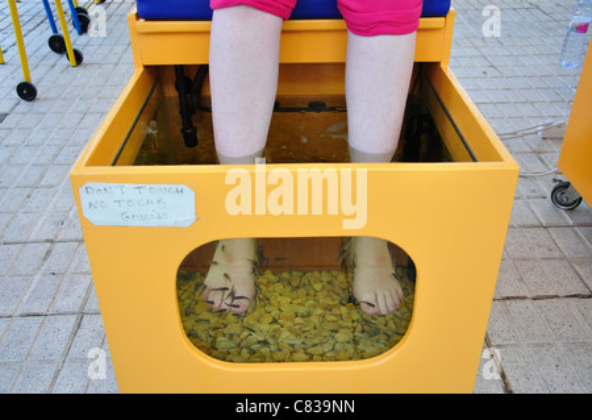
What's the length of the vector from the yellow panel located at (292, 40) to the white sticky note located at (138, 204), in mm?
420 millimetres
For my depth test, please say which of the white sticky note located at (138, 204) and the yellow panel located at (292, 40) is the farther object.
the yellow panel
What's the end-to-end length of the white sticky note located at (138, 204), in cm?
14.5 centimetres
